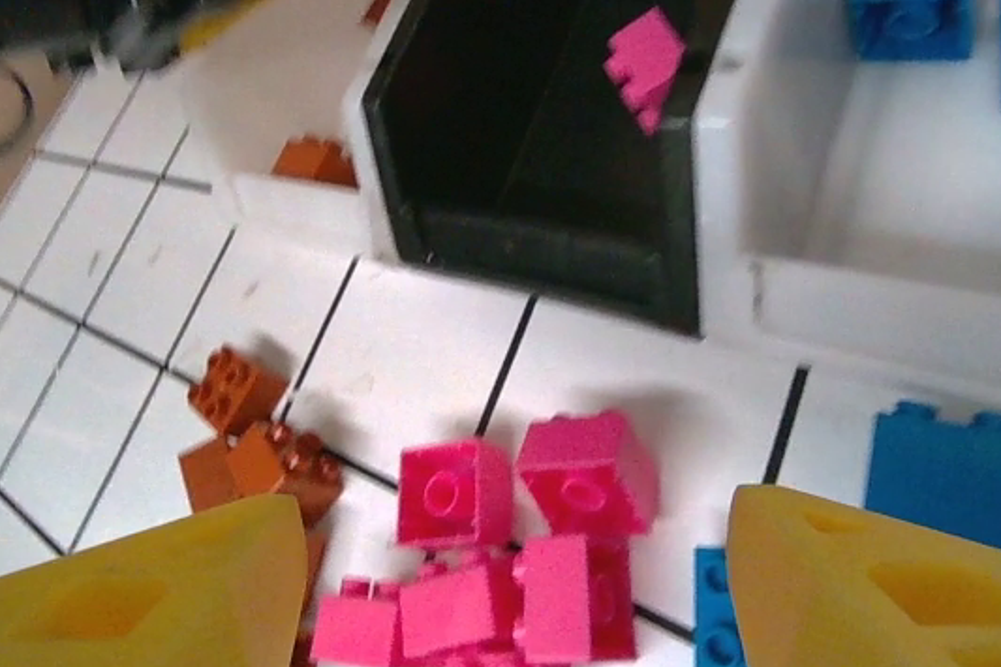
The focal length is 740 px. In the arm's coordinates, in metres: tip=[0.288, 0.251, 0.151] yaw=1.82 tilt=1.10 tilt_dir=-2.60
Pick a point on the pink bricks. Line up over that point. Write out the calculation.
Pink bricks: at (556, 602)
Where the gripper would land: (775, 625)
Error right in the picture ≈ -0.048 m
Error up in the picture ≈ 0.006 m
Picture right, in the arm's axes = (cos(yaw), sin(yaw)) = (cos(1.82), sin(1.82)) = (-0.247, 0.969)
Picture up, in the arm's axes = (-sin(yaw), cos(yaw)) = (-0.969, -0.247)
Move = error right × picture right + error up × picture up = -0.048 × (-0.247, 0.969) + 0.006 × (-0.969, -0.247) = (0.006, -0.048) m
Goal = tip + move = (0.288, 0.251) + (0.006, -0.048) = (0.294, 0.203) m
Distance to move = √(0.006² + (-0.048)²) = 0.048 m
Lined up before the move (within 0.02 m)? 0.048 ≥ 0.02, so no
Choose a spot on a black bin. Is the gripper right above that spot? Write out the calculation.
Black bin: at (534, 258)
Where the gripper would land: (775, 625)
Error right in the picture ≈ -0.045 m
Error up in the picture ≈ 0.106 m
Picture right, in the arm's axes = (cos(yaw), sin(yaw)) = (cos(1.82), sin(1.82)) = (-0.247, 0.969)
Picture up, in the arm's axes = (-sin(yaw), cos(yaw)) = (-0.969, -0.247)
Move = error right × picture right + error up × picture up = -0.045 × (-0.247, 0.969) + 0.106 × (-0.969, -0.247) = (-0.092, -0.070) m
Goal = tip + move = (0.288, 0.251) + (-0.092, -0.070) = (0.196, 0.181) m
Distance to move = √((-0.092)² + (-0.070)²) = 0.116 m
Lined up (within 0.02 m)? 0.116 ≥ 0.02, so no
